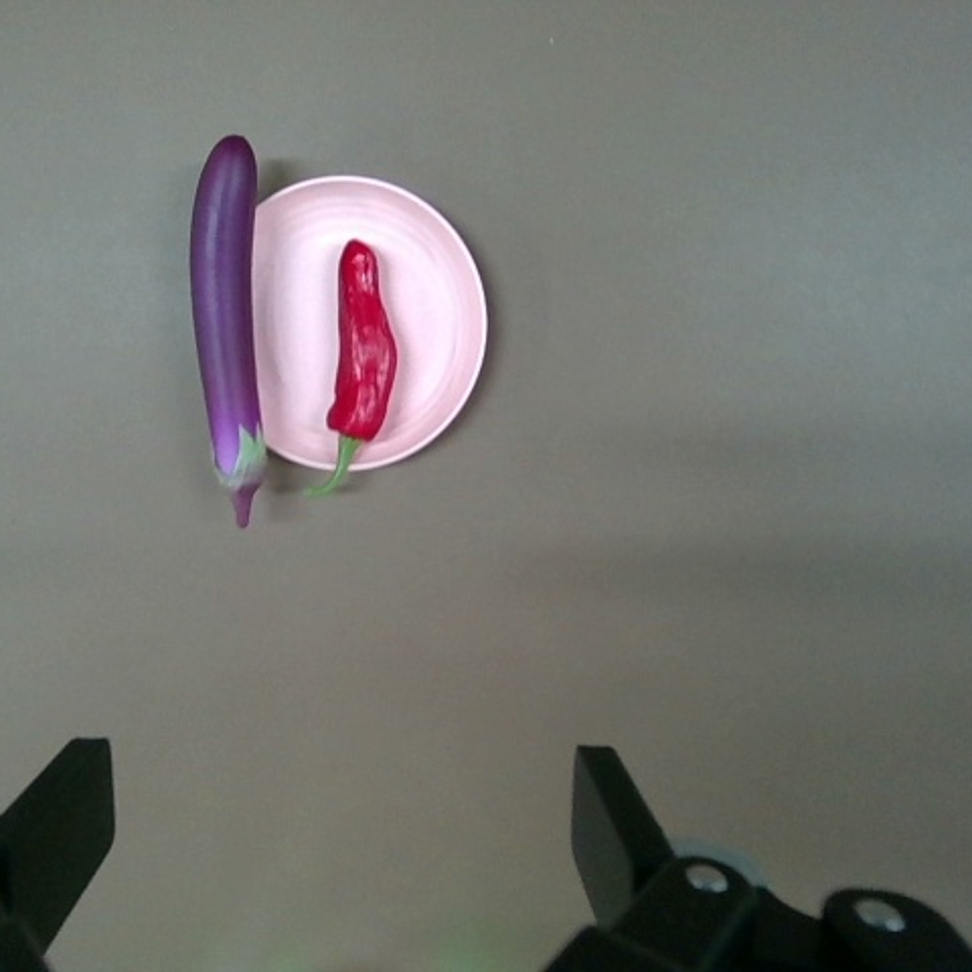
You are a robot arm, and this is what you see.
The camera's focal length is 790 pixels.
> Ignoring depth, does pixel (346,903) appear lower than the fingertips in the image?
yes
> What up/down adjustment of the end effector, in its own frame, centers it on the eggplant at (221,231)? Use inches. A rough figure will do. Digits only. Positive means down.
-8
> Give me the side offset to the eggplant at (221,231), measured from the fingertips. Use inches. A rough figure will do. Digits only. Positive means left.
4
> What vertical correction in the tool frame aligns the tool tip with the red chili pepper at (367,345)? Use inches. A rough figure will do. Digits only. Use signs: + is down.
-5
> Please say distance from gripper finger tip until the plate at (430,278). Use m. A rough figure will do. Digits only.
0.44
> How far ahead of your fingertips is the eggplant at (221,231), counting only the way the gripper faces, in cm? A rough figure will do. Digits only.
35
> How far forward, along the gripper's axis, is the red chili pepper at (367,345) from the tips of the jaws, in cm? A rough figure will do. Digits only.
38
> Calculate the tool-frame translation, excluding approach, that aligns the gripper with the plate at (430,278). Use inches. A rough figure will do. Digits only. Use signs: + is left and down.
-1, -7
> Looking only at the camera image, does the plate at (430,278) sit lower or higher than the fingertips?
higher
